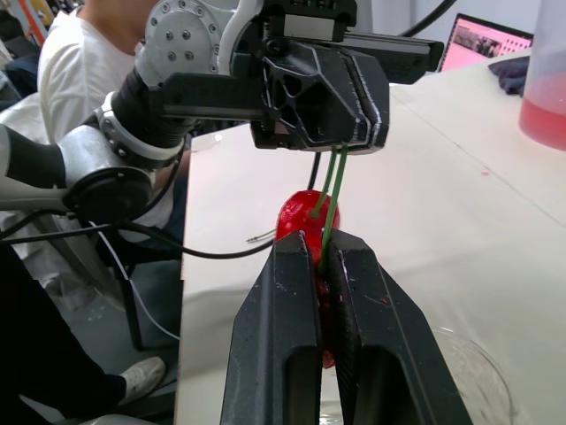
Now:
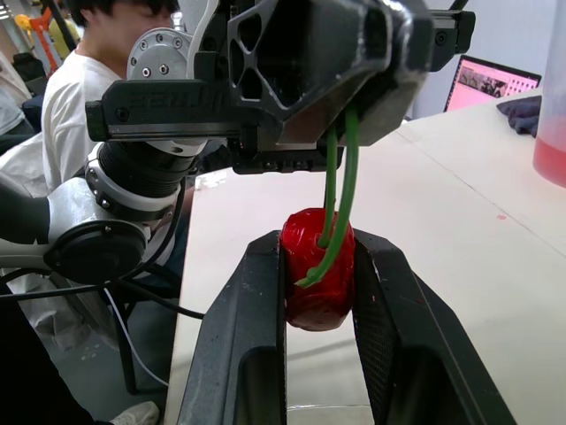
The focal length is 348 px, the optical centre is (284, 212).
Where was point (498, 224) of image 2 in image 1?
[481, 180]
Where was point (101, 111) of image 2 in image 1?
moved
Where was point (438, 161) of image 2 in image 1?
[429, 122]
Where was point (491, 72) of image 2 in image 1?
[486, 31]
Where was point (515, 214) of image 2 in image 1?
[497, 171]
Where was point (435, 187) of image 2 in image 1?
[425, 146]
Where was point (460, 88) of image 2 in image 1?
[455, 48]
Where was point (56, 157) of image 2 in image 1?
[51, 125]
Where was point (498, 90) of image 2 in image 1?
[492, 50]
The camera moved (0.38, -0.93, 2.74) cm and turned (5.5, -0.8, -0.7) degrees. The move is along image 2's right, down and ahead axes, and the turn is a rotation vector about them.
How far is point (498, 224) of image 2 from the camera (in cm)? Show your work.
Same point in image 1: (481, 180)
Lens distortion: small
Without the rotation = (481, 180) rotated by (-5.5, 0.8, 0.7) degrees = (487, 216)
Shift in x = 487 - 498 = -11 px
Pixels from centre = 487 - 284 = 203 px
Depth = (focal length * move right - pixels from centre * move ahead) / shift = (348 * 0.38 - 203 * 2.74) / (-11) = (132.24 - 556.22) / (-11) = -423.98 / (-11) = 38.5 cm
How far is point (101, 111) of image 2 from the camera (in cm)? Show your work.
Same point in image 1: it moved, so can't triangulate
Depth by eye: about 11.2 cm
